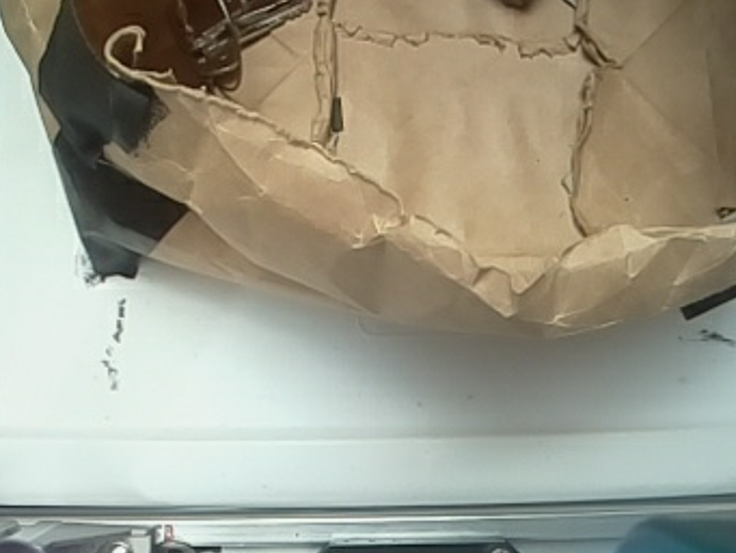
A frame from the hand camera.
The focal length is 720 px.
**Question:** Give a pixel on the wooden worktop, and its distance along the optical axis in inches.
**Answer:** Can't see any wooden worktop.

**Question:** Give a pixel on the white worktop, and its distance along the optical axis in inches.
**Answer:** x=415, y=389, 10.9 inches

